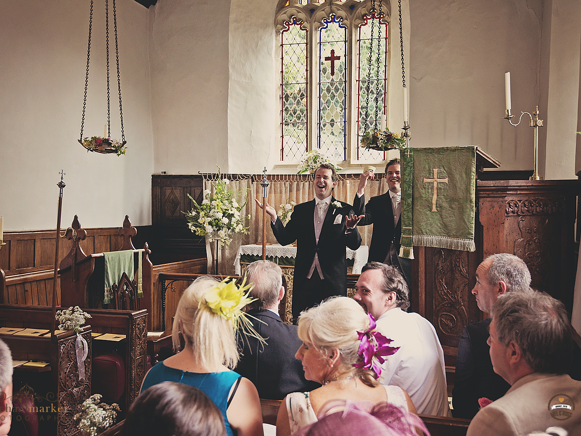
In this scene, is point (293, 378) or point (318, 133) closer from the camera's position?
point (293, 378)

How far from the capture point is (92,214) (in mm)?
6695

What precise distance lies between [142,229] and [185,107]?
7.09 ft

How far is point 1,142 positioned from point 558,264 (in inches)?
219

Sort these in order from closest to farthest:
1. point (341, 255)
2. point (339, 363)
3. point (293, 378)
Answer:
point (339, 363) → point (293, 378) → point (341, 255)

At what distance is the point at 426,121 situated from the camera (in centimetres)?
659

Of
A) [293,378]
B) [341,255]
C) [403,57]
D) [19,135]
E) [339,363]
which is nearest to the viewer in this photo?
[339,363]

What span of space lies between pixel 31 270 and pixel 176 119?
352 centimetres

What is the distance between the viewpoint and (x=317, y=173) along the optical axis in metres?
4.02

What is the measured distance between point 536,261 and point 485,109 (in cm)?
396

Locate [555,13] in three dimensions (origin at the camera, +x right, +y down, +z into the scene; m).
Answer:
(2.82, -2.18, 5.05)

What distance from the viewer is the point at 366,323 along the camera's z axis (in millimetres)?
1566

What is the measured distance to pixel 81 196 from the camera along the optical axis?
648cm

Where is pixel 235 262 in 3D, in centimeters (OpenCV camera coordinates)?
(-80, 65, 683)

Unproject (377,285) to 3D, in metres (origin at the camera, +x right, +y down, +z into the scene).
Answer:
(0.43, 0.33, 2.35)

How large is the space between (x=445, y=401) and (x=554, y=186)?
161 centimetres

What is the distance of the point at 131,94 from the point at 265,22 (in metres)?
2.57

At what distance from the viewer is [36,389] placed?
126 inches

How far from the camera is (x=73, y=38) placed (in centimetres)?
639

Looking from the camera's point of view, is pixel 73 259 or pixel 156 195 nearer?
pixel 73 259

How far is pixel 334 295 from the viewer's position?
3.77 metres

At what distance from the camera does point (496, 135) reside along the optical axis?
6246 millimetres

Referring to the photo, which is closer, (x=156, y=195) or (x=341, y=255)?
(x=341, y=255)
